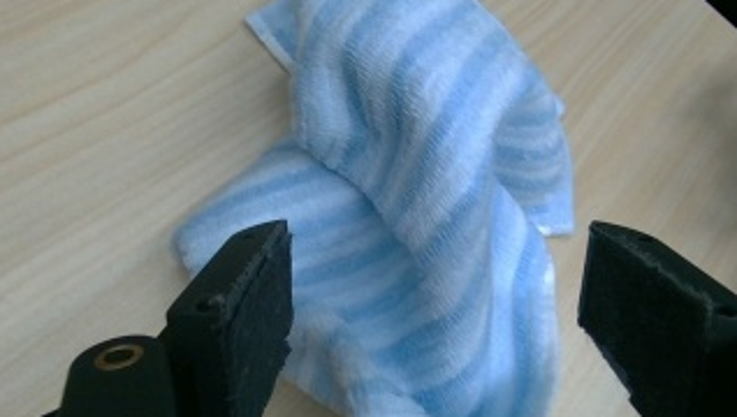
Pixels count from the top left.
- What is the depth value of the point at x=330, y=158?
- It's about 0.186 metres away.
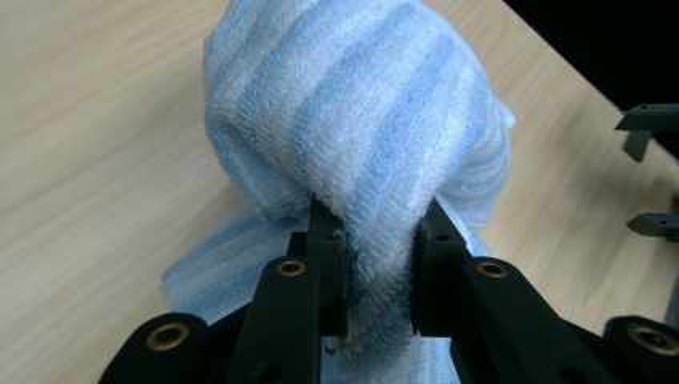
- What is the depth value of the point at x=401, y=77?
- It's about 0.093 metres away.
